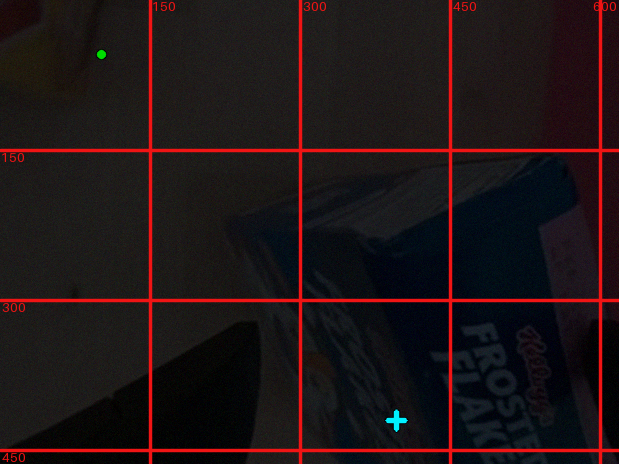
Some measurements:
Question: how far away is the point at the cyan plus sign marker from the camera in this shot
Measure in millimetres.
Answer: 108mm

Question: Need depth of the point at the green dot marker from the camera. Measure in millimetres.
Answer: 199mm

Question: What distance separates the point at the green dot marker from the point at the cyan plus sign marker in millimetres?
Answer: 152mm

